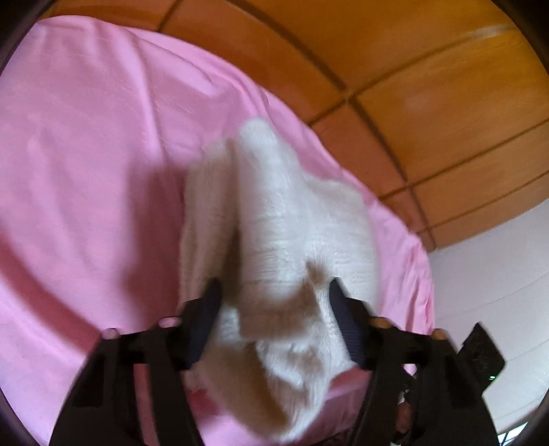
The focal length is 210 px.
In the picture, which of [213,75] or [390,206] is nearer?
[213,75]

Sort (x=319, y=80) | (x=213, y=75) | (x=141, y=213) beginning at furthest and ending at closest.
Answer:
(x=319, y=80) > (x=213, y=75) > (x=141, y=213)

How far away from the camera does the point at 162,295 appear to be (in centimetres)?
13.8

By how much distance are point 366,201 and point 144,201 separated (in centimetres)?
51.9

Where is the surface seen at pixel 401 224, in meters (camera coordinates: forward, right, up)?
(0.671, 0.470, 0.017)

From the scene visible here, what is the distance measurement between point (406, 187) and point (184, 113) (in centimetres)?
67.0

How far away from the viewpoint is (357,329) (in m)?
0.07

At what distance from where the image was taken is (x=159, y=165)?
0.17 meters

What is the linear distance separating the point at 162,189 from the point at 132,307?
0.10 metres

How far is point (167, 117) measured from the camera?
0.602 ft

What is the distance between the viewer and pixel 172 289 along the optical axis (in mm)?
145

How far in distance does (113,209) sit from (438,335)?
21.4cm

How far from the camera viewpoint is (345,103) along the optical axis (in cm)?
37.5

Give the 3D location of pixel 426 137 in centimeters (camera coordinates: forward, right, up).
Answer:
(40.7, 40.1, 23.9)

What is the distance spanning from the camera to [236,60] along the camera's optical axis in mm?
298

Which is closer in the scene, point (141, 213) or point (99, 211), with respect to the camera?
point (99, 211)

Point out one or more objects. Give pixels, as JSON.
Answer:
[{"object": "pale wall", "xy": [498, 274]}, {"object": "garment", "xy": [281, 240]}]

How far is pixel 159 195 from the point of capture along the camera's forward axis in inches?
6.36
